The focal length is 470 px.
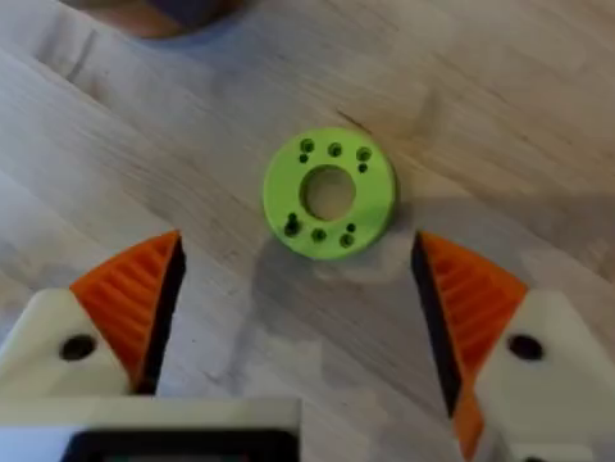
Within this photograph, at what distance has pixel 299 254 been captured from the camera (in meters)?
0.34

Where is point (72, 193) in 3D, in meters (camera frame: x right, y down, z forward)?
(-0.187, -0.030, 0.365)

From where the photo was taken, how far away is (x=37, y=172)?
1.215ft

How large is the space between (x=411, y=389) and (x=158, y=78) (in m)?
0.29

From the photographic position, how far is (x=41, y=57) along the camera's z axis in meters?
0.37

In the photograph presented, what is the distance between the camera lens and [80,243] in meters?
0.36

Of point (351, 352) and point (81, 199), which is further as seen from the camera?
point (81, 199)

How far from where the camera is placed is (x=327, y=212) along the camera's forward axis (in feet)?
1.07

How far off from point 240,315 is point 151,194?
11.4 centimetres

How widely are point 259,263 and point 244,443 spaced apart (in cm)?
23.4

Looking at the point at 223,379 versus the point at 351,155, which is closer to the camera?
the point at 351,155

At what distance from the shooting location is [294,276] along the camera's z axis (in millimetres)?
336

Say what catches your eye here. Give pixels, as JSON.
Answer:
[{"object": "bright green ring-shaped disc", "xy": [331, 193]}]

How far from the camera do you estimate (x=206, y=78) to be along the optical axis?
13.66 inches

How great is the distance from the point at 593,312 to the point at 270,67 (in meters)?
0.27

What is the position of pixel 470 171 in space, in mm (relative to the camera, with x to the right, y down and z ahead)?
(109, -40, 316)

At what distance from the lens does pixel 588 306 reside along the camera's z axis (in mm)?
306
